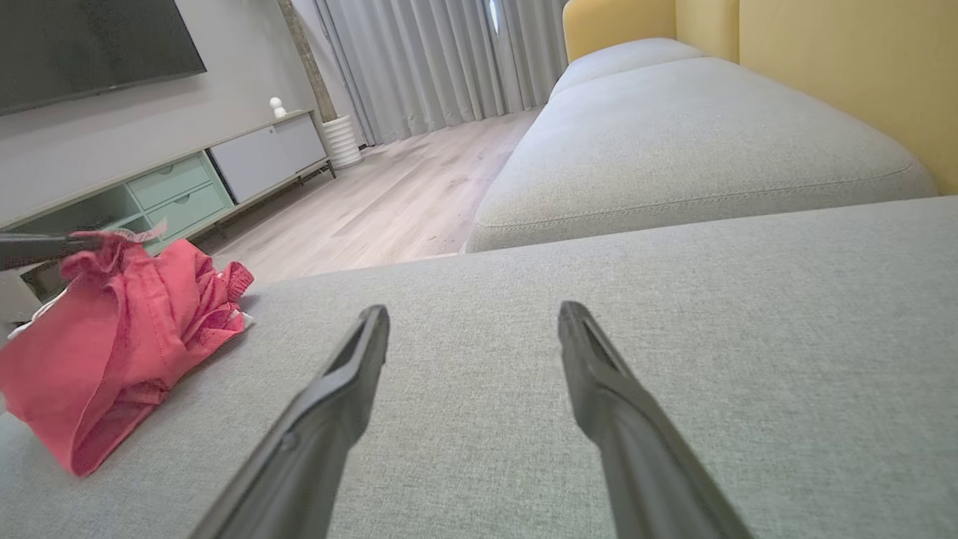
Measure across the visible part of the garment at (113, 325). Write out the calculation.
True size ≈ 18.4 cm
Edges: (17, 416), (196, 248)
Size in the image = √((196 - 17)² + (416 - 248)²) = 245 px
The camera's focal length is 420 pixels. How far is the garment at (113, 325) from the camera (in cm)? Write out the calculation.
Distance = focal length × true size / size in the image = 420 × 18.4 / 245 = 31.5 cm
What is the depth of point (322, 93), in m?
3.16
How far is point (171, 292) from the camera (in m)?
0.35
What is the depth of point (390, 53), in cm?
352.4
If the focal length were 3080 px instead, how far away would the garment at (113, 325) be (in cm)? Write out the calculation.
Distance = focal length × true size / size in the image = 3080 × 18.4 / 245 = 231.3 cm
